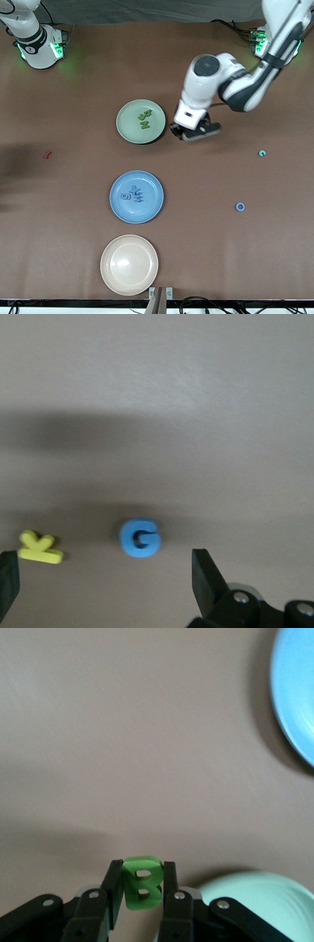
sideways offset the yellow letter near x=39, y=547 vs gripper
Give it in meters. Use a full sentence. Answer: Taken left-right from the claw, the yellow letter near x=39, y=547 is located 0.059 meters to the left.
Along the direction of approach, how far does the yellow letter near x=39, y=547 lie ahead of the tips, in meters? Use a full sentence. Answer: The along-axis distance from the fingertips to the yellow letter near x=39, y=547 works out to 0.073 meters.
